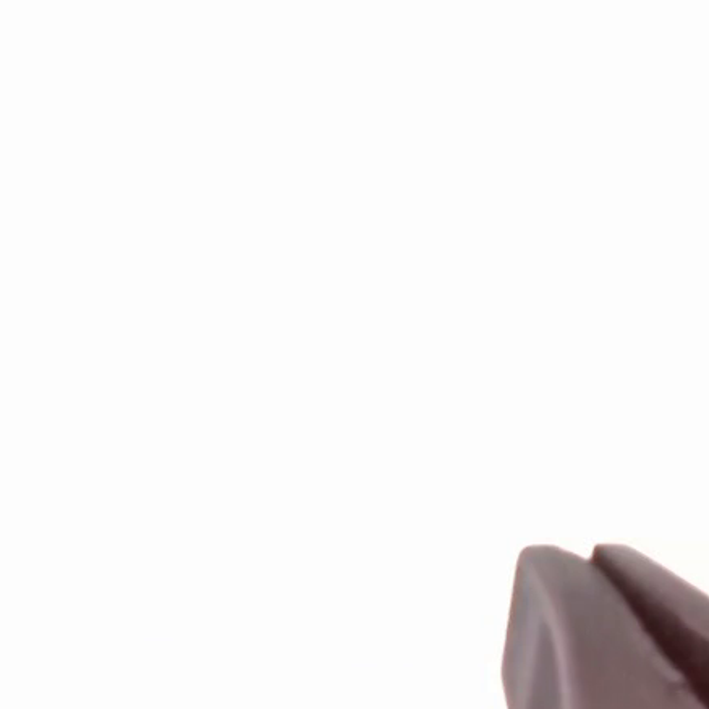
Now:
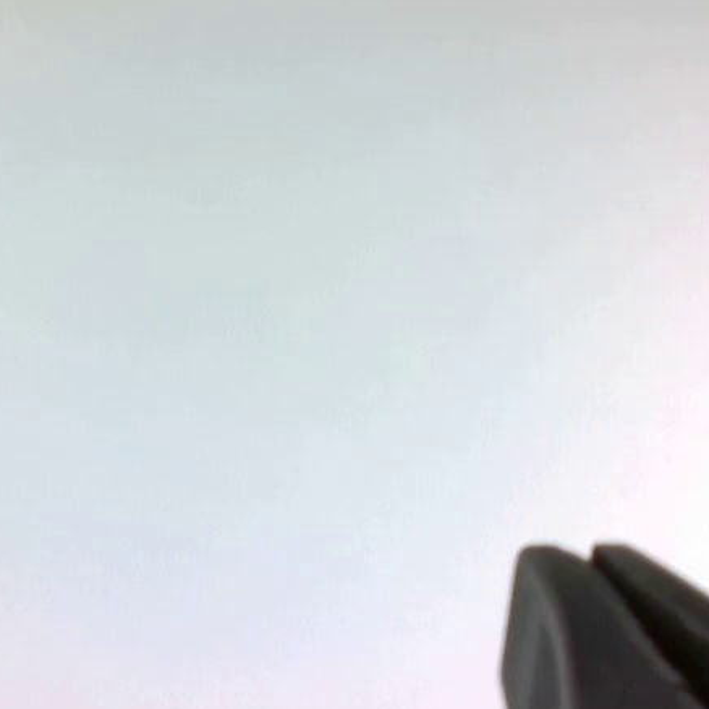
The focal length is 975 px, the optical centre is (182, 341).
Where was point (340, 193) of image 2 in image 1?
out of view
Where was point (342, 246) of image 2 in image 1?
out of view
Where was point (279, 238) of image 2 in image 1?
out of view
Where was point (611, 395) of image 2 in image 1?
out of view
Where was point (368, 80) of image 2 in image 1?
out of view
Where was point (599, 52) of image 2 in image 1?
out of view
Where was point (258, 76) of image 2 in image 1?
out of view
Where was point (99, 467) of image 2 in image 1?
out of view
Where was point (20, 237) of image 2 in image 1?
out of view
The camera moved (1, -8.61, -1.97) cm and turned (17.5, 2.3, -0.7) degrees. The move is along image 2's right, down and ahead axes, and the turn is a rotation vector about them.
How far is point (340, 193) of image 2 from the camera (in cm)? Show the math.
Match in image 1: out of view, so can't triangulate
Depth by eye ≈ 32.8 cm
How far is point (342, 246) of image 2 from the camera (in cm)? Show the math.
Match in image 1: out of view, so can't triangulate
Depth by eye ≈ 32.7 cm
